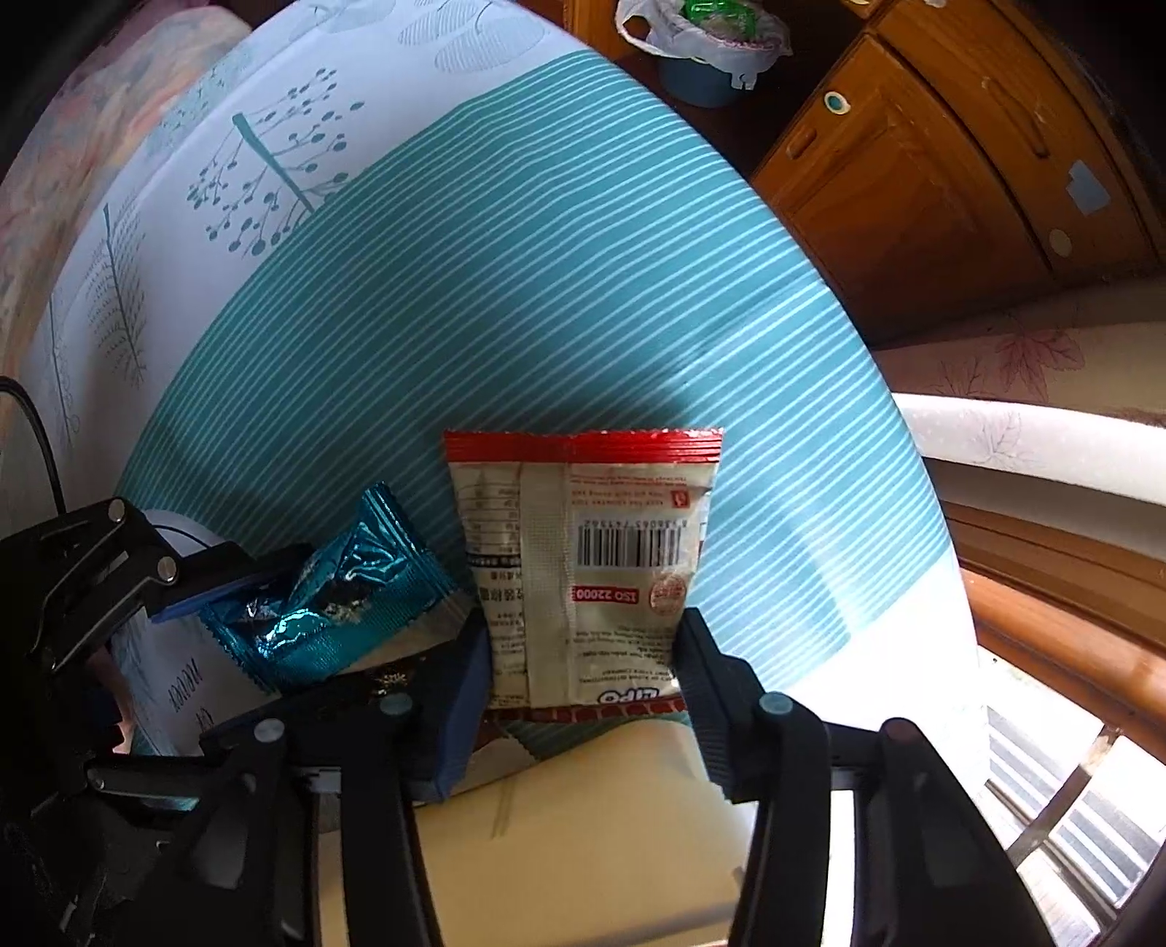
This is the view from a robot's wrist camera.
[request] Is the white red-printed packet small enough across to fit a 11 centimetres opening? Return a boolean.
[reply] True
